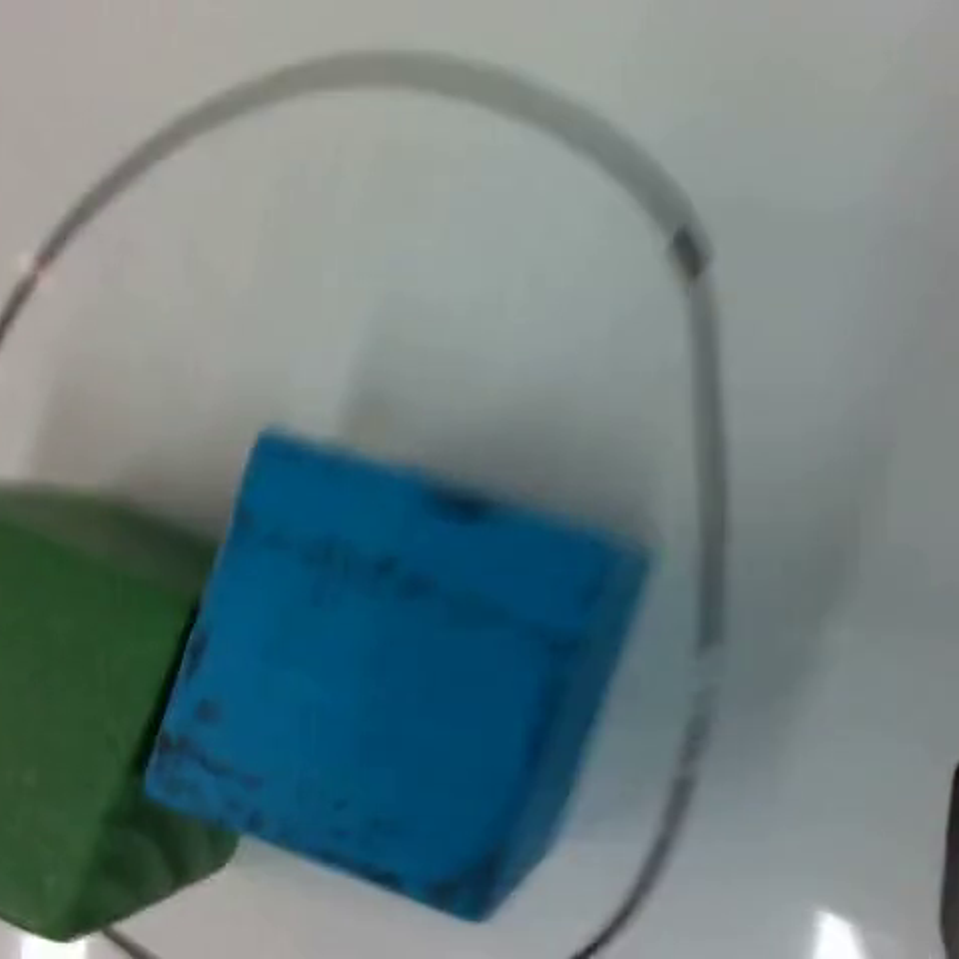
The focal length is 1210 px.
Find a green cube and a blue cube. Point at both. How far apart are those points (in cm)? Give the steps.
Green cube: at (68, 590), depth ≈ 18.2 cm
Blue cube: at (406, 644), depth ≈ 17.0 cm
Gap across the image ≈ 5.2 cm
Depth gap = 18.2 − 17.0 = 1.2 cm
Straight-line distance = √(gap across the image² + depth gap²) = √(5.2² + 1.2²) = 5.3 cm
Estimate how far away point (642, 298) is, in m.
0.221
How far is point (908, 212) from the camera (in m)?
0.214
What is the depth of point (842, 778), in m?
0.208
